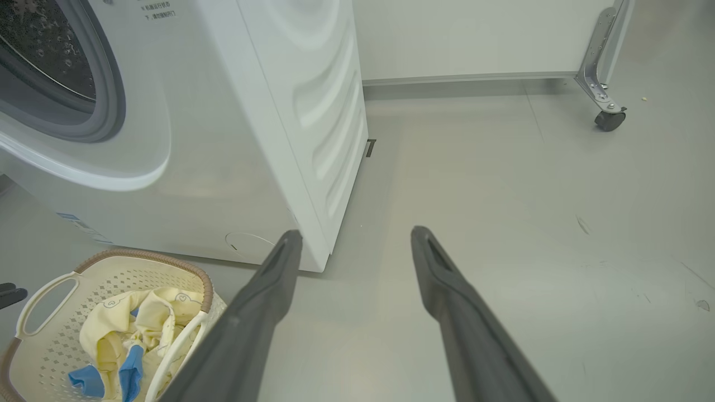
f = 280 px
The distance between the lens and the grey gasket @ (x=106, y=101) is 30.4 cm.
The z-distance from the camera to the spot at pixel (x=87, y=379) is 40.7 cm.
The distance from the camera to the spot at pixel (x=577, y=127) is 70.2 cm.
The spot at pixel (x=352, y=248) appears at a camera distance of 55.3 cm.
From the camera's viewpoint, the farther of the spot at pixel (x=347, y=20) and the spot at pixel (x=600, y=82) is the spot at pixel (x=600, y=82).
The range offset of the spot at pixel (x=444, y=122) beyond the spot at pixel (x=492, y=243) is 27.7 cm.
